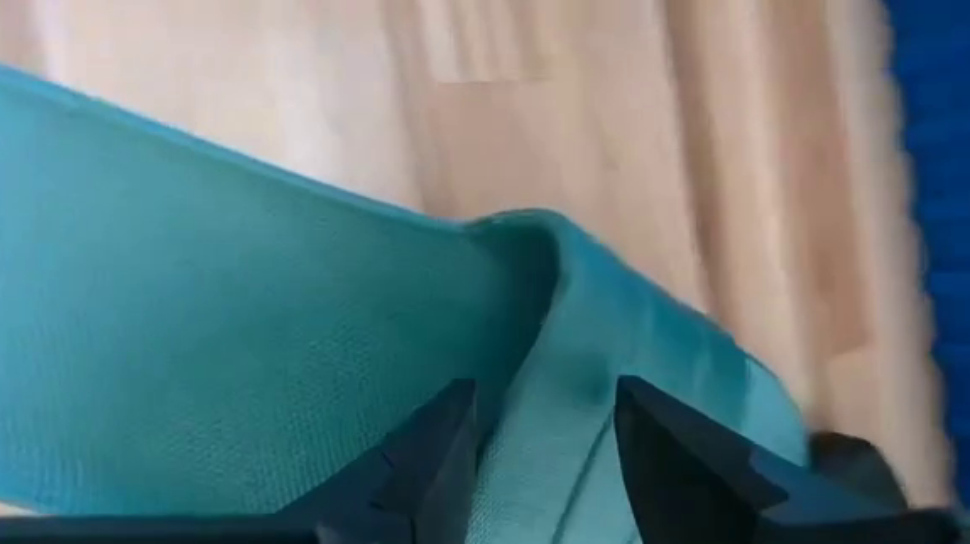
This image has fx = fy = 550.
Input: Which way is the sage green slide from the gripper, left or right?
A) right
B) left
Output: B
